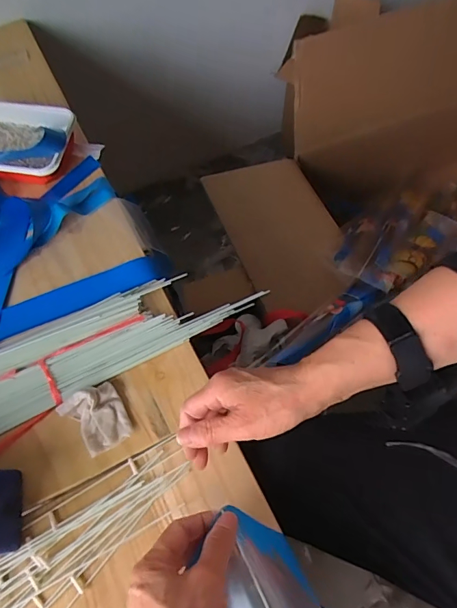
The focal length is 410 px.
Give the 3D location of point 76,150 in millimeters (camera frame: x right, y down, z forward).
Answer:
(-217, -219, 583)

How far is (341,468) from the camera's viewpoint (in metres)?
0.418

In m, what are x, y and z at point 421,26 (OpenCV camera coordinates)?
(0.357, -0.516, 0.786)

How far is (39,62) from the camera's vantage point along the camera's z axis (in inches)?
26.24

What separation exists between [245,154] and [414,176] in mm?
477

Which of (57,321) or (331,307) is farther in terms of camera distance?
(331,307)

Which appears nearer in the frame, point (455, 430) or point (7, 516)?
point (7, 516)

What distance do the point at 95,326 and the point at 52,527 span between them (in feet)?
0.651

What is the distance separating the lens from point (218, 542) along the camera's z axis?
29.3 cm

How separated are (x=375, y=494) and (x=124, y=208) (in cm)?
44.0

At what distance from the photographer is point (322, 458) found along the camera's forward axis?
0.420 m

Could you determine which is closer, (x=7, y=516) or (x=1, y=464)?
(x=7, y=516)

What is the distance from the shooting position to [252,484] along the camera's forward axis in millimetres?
414

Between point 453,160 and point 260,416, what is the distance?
1.120 m

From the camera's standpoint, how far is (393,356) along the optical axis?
1.020 feet

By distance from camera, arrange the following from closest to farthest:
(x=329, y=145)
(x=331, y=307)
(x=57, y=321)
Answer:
(x=57, y=321) < (x=331, y=307) < (x=329, y=145)

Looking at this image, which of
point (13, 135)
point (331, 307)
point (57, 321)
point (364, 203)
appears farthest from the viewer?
point (364, 203)

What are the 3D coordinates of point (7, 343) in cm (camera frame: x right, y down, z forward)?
(-24.6, 4.5, 45.0)

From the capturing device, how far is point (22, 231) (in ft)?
1.682

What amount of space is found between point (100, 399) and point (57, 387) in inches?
2.02

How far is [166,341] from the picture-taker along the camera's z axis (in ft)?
1.497

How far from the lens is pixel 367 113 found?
90.0cm

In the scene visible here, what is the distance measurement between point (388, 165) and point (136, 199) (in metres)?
0.673
